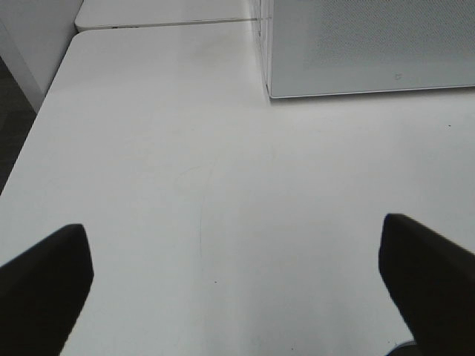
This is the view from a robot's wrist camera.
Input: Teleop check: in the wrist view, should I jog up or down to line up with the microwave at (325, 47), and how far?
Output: About 4.2 cm up.
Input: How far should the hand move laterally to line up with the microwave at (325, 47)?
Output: Should be 11.8 cm to the right.
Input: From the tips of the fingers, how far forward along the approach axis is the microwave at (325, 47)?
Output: Around 38.2 cm forward.
